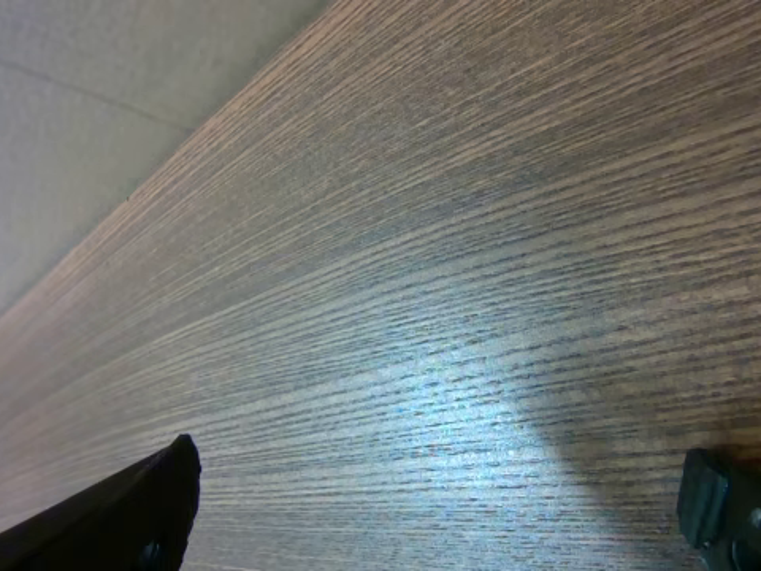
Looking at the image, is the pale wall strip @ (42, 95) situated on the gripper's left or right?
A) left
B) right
A
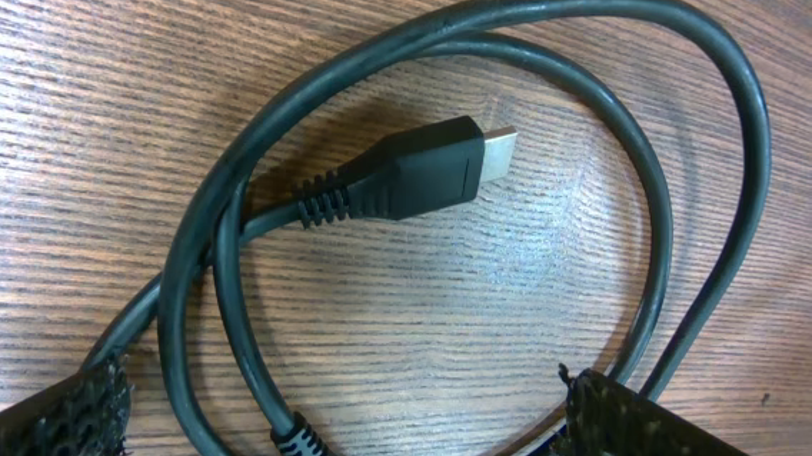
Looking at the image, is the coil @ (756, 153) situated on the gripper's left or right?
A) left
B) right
B
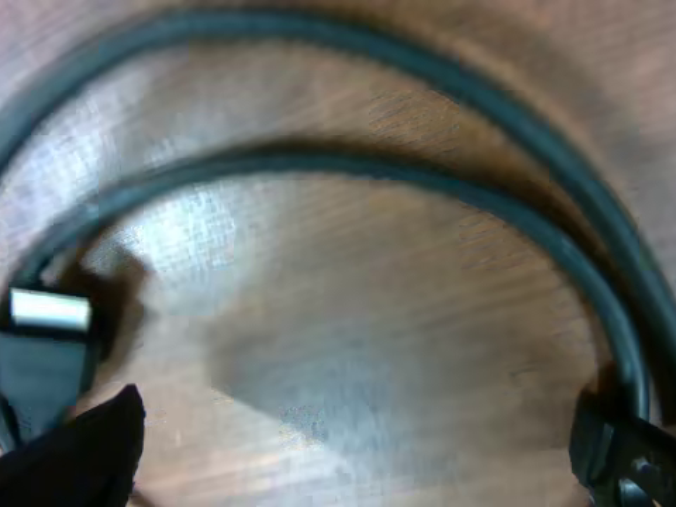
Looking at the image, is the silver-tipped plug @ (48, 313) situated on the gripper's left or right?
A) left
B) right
A
